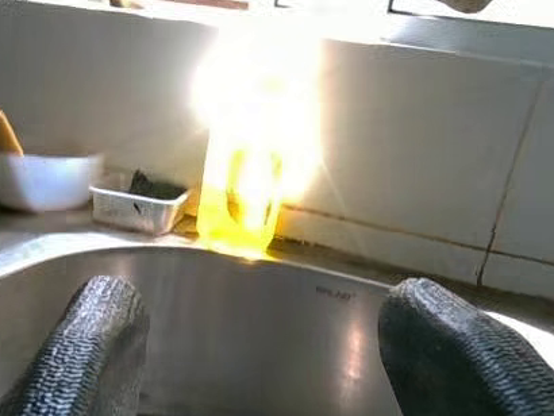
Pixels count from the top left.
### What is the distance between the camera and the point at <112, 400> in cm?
7.0

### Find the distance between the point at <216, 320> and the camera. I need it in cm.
49.2

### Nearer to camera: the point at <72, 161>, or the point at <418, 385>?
point at <418, 385>

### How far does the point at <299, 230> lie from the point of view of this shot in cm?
54.3

